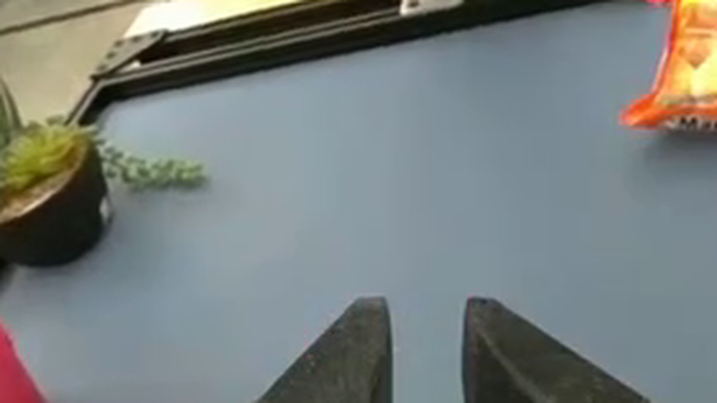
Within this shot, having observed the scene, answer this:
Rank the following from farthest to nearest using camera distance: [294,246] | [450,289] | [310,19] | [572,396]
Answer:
[310,19] → [294,246] → [450,289] → [572,396]

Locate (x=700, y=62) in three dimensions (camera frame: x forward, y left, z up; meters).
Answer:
(0.440, -0.182, 0.074)

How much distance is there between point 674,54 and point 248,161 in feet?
0.96

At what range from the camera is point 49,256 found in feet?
1.83

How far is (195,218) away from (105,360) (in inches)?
4.66

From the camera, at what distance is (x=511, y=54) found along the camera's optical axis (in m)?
0.58

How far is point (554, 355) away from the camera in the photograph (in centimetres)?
8.6

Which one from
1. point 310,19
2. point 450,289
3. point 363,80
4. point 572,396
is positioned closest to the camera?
point 572,396

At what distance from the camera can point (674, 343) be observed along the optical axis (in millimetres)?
365

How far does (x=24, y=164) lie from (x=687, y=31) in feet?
1.35

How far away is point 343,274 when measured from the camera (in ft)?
1.54

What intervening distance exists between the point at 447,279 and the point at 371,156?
0.14 meters

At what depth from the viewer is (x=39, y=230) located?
0.54m

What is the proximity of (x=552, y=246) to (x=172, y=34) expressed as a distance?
46.9cm

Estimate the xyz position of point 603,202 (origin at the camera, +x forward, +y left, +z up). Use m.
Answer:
(0.444, -0.131, -0.001)

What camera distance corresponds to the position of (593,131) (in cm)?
48.9

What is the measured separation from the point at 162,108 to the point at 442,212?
1.030ft

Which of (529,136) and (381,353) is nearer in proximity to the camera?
(381,353)

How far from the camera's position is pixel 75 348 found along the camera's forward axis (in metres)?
0.50

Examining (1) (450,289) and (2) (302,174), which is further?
(2) (302,174)

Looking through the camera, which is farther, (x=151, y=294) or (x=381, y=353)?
(x=151, y=294)

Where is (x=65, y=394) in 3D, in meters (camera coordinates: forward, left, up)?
(0.472, 0.168, -0.110)

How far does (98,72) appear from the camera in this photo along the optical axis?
75.7 centimetres
